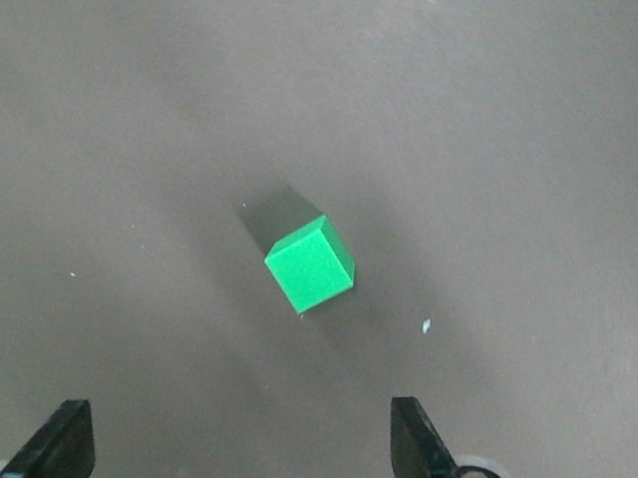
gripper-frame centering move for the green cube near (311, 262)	Right 2.9 centimeters; up 4.1 centimeters
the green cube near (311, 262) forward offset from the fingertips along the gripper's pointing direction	10.6 centimeters
